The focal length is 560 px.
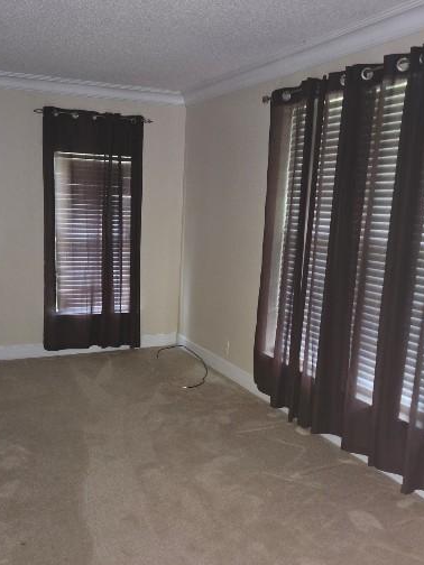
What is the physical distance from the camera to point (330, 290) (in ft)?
10.9

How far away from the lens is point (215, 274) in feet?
16.1

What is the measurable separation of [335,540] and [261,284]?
6.33 ft

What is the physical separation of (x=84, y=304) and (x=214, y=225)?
4.48 feet

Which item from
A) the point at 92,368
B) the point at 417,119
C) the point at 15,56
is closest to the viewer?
the point at 417,119

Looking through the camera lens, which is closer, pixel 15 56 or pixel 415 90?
pixel 415 90

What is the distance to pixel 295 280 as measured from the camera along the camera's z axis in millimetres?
3636

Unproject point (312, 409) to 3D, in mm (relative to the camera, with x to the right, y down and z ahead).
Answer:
(627, 800, 3515)

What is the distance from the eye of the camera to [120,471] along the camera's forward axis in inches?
120

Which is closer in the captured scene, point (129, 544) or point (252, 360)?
point (129, 544)

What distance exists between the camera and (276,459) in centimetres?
331

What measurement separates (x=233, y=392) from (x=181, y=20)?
261cm

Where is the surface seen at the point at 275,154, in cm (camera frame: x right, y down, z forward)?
(43, -86, 392)

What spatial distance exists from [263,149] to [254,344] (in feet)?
4.73

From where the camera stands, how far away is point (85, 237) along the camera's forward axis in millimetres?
4949

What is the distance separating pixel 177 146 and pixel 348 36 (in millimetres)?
2296

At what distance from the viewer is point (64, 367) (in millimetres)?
4792

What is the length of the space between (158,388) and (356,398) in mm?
1711

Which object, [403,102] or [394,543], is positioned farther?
[403,102]

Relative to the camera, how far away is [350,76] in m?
3.23

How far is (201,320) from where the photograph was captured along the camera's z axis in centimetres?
518

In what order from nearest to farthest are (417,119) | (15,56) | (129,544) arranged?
1. (129,544)
2. (417,119)
3. (15,56)

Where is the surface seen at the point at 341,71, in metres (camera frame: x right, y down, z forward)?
(0.75, -1.23, 3.43)
